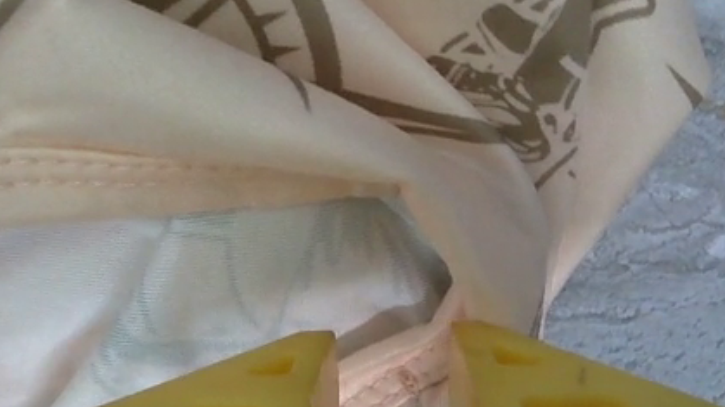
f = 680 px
Q: how much up/down does the arm need to go, in the gripper's frame, to face the cloth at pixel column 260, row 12 straight on
A. 4.5 centimeters up
B. 4.5 centimeters down
A: A
Q: How far do I shift left or right to line up with the cloth in cm?
A: 1.7 centimeters to the left.
Q: Given the gripper's current pointing direction, how far ahead of the fingertips is the cloth in cm?
A: 1.5 centimeters.
